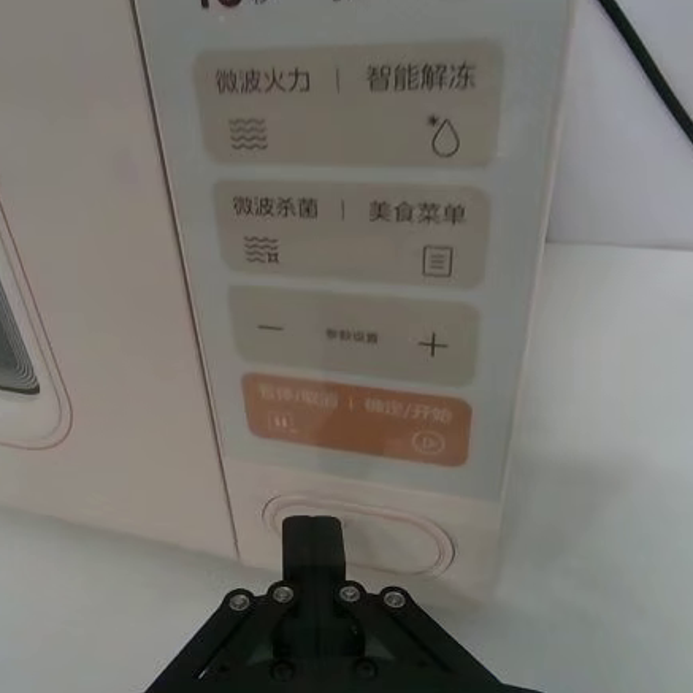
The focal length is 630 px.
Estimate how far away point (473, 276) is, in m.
0.130
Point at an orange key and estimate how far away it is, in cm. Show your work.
Position in the image: (356, 421)
Endpoints: (246, 406), (469, 434)
Apparent size = √((469 − 246)² + (434 − 406)²) = 225 px
Real size ≈ 5.8 cm
Distance from the camera = focal length × real size / apparent size = 630 × 5.8 / 225 = 16.2 cm
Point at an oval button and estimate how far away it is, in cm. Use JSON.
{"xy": [408, 536], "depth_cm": 17.9}
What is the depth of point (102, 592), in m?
0.225
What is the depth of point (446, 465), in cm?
16.0
